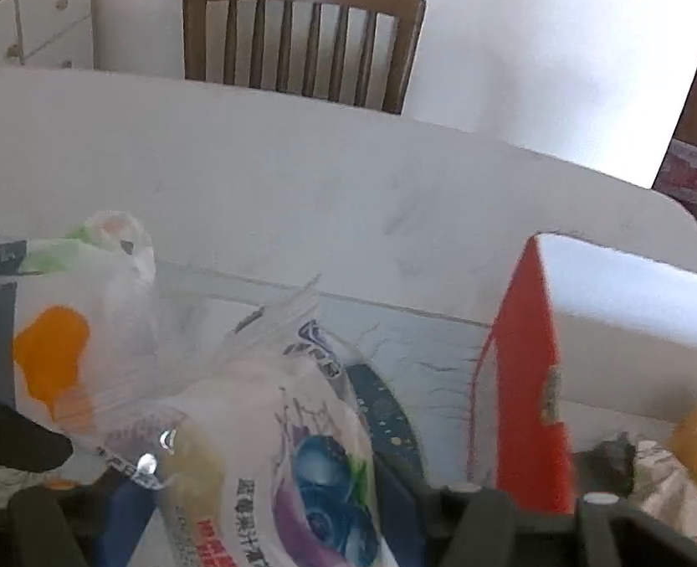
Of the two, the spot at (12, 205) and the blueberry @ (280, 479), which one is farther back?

spot at (12, 205)

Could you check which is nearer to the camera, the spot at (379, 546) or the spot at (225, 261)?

spot at (379, 546)

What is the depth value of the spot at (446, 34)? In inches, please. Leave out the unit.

41.7

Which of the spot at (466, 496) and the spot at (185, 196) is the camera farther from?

spot at (185, 196)

